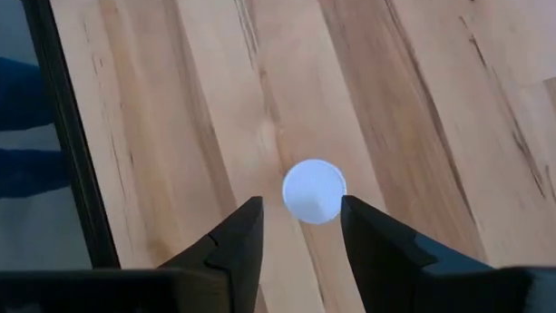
the surface at column 408, row 268 vs the surface at column 410, row 122, which is further away -> The surface at column 410, row 122.
How far into the scene is the surface at column 229, row 24, counting from the camera? -> 19.0 centimeters.
How far is the surface at column 394, row 269 from the surface at column 410, row 122? -> 12.5 centimeters.
